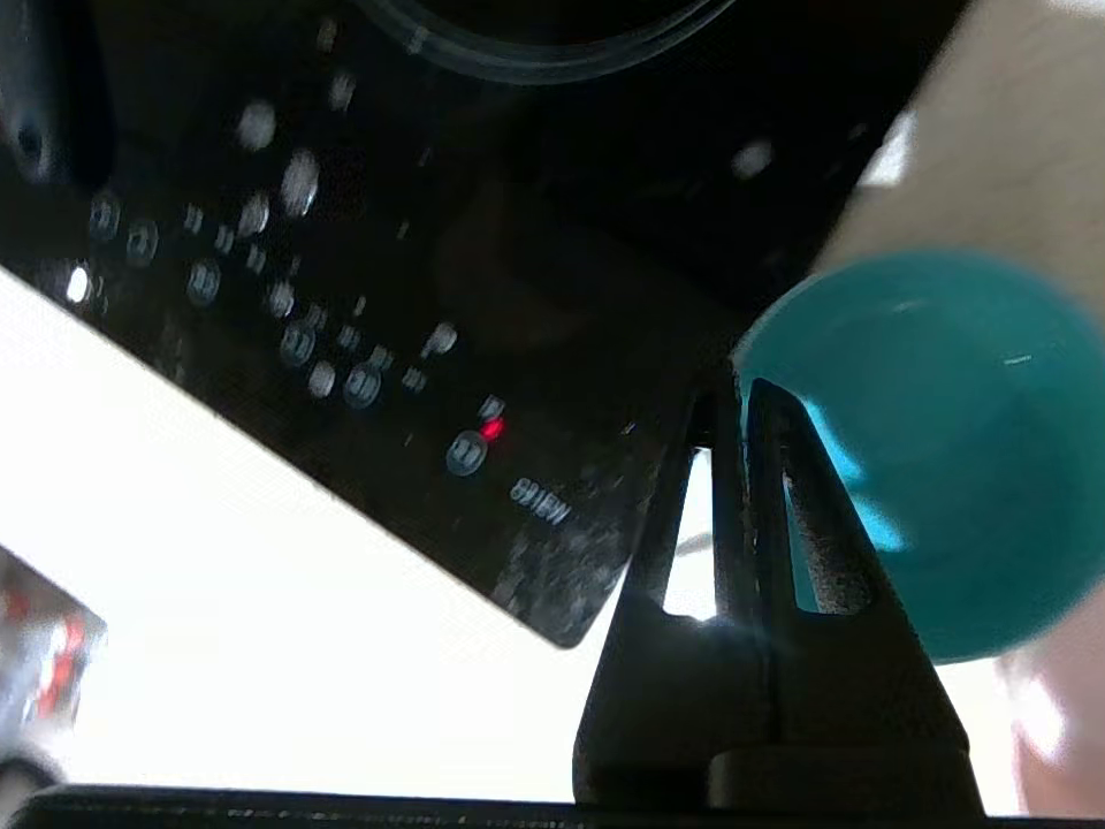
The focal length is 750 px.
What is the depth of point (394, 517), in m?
0.267
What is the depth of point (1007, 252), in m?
0.227
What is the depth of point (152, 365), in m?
0.272
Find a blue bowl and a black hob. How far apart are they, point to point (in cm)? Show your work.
Blue bowl: at (950, 370), depth ~ 23.2 cm
Black hob: at (458, 214), depth ~ 24.9 cm
Offset across the image ~ 16.6 cm
Depth offset = 24.9 - 23.2 = 1.7 cm
Total distance = sqrt(offset across the image**2 + depth offset**2) = sqrt(16.6**2 + 1.7**2) = 16.7 cm
